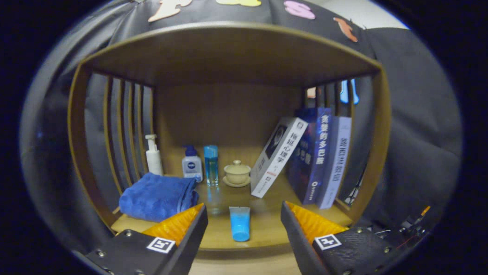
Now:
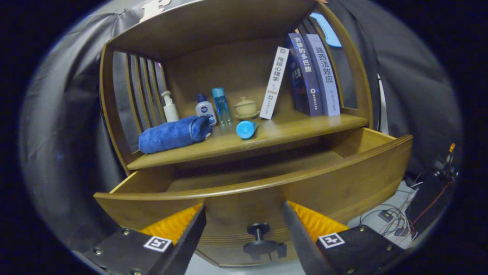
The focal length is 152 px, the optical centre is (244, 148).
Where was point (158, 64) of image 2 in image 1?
[147, 89]
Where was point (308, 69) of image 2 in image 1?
[320, 161]
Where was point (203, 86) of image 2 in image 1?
[196, 130]
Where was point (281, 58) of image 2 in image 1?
[294, 135]
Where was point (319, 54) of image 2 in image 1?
[341, 148]
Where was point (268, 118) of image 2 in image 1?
[259, 196]
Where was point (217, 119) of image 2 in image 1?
[203, 177]
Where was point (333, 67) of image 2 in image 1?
[346, 164]
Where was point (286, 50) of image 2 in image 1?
[304, 124]
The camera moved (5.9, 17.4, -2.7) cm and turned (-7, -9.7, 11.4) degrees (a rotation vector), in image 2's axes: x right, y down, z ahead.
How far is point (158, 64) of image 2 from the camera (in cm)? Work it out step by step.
In image 1: (147, 89)
Lens distortion: too large to triangulate
Depth ≈ 43.8 cm
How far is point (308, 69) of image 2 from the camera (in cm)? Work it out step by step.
In image 1: (320, 161)
Lens distortion: too large to triangulate
Depth ≈ 29.7 cm
